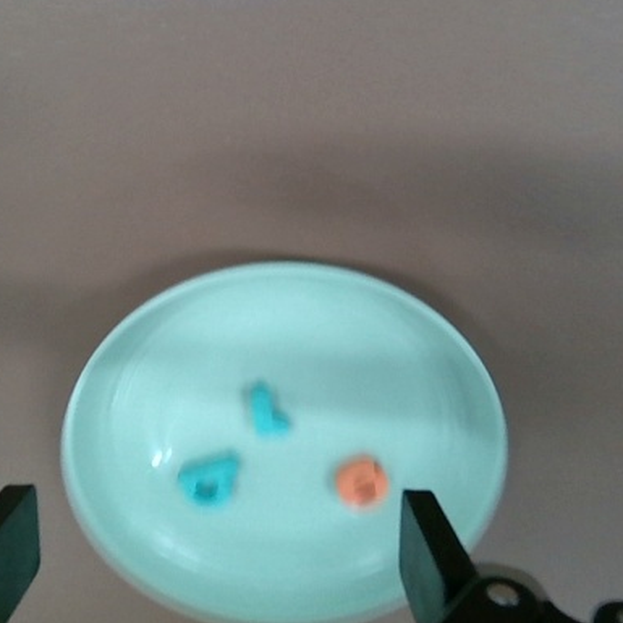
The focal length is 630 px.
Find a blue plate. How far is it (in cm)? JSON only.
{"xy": [220, 406], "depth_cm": 29.9}
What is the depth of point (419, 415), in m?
0.297
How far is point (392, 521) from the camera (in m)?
0.316
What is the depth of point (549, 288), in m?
0.279
